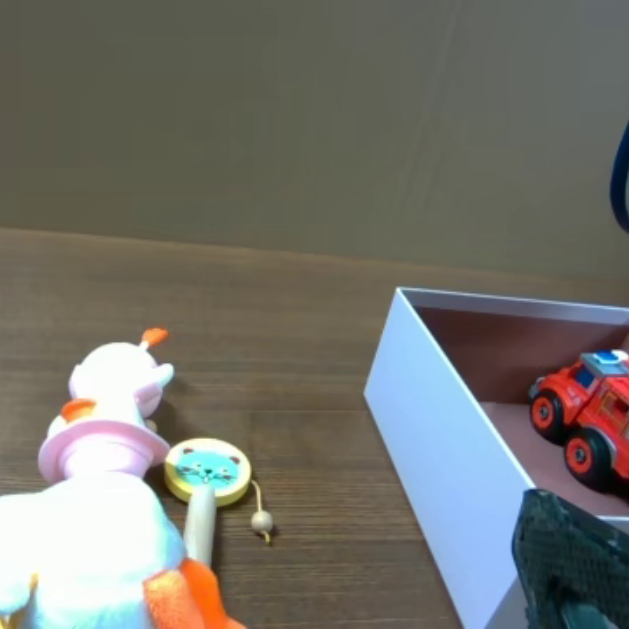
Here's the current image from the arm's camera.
1. How far in the gripper's pointing direction does the red toy truck at [607, 409] lie beyond the fingertips? Measure in cm.
approx. 22.4cm
2. Find the left/right offset of the red toy truck at [607, 409] relative to the tips of the gripper. Measure in cm.
right: 23.0cm
